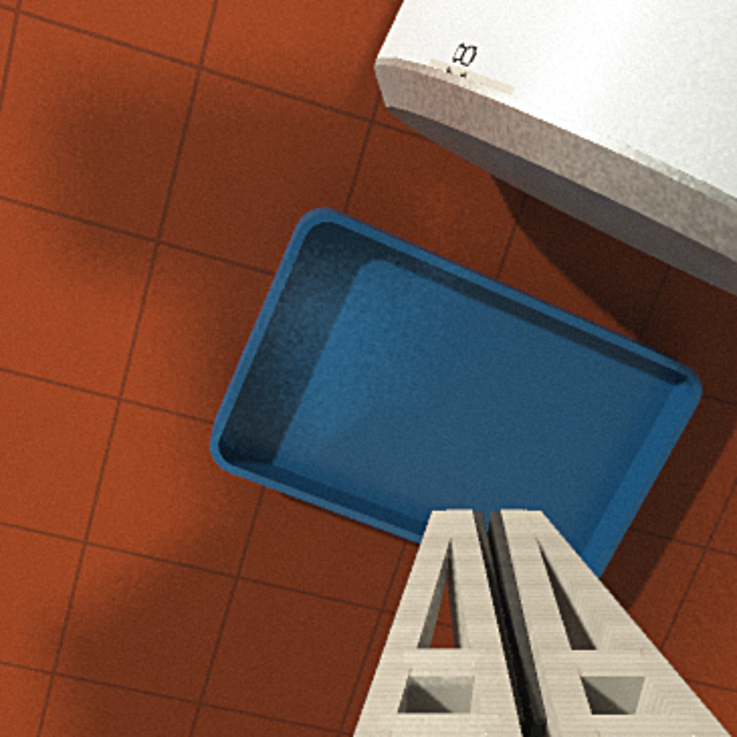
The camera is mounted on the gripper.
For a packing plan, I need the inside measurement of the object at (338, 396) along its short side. Approx. 2.0 in
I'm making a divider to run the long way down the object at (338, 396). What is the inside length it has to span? Approx. 3.3 in
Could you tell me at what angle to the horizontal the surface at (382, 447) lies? Approx. 0°
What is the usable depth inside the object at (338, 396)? Approx. 0.3 in
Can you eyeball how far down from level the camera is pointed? Approx. 73°
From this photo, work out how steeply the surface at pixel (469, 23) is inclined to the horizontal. Approx. 60°
